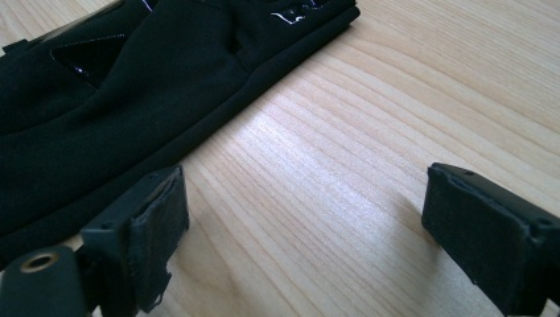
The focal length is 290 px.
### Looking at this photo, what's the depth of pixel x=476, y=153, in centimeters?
Roughly 12.2 centimeters.

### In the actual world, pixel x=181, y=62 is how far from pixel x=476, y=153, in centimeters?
I'd say 13.6 centimeters.

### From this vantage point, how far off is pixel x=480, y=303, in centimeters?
Maybe 10.0 centimeters.

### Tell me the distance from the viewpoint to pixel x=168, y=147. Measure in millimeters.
Roughly 114 millimeters.

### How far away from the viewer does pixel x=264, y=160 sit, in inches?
Close to 4.9 inches.

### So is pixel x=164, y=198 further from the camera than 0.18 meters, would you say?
No

